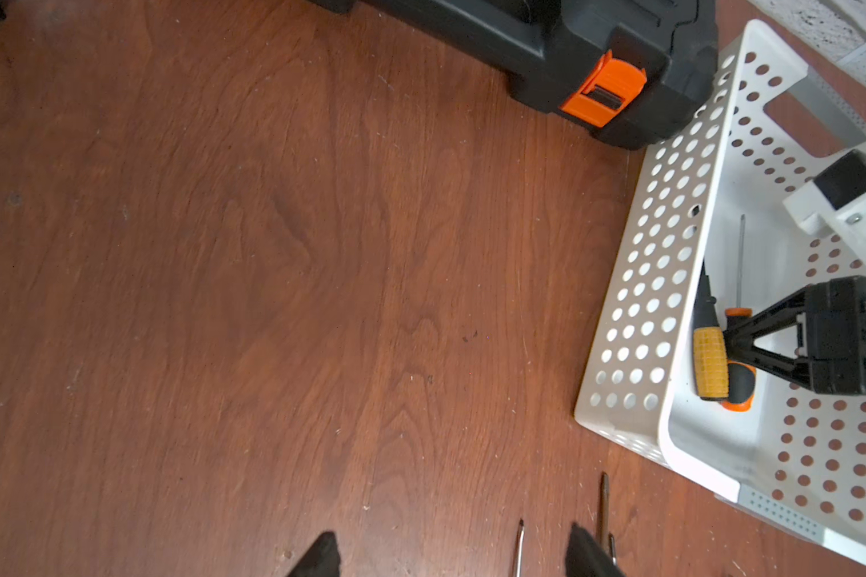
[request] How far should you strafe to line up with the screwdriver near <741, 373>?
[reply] right by 22.8 cm
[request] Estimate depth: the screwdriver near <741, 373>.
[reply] 30.4 cm
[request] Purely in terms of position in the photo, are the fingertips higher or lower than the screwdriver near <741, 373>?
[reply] lower
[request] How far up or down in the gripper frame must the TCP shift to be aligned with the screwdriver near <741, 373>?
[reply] down by 8.2 cm
